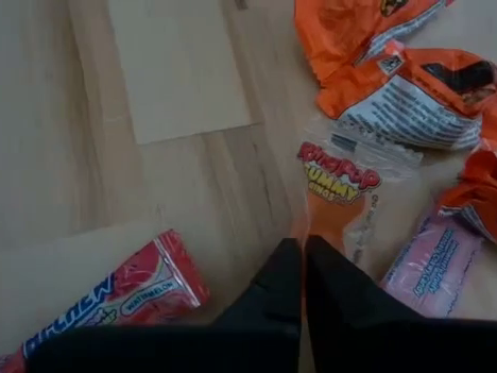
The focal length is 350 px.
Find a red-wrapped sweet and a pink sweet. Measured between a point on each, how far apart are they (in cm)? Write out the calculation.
Red-wrapped sweet: pixel (91, 311), depth ≈ 9.4 cm
Pink sweet: pixel (427, 269), depth ≈ 10.9 cm
Gap across the image ≈ 10.0 cm
Depth gap = 10.9 − 9.4 = 1.5 cm
Straight-line distance = √(gap across the image² + depth gap²) = √(10.0² + 1.5²) = 10.1 cm
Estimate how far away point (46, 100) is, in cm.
11.7
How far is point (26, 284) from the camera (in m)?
0.101
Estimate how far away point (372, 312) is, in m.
0.061
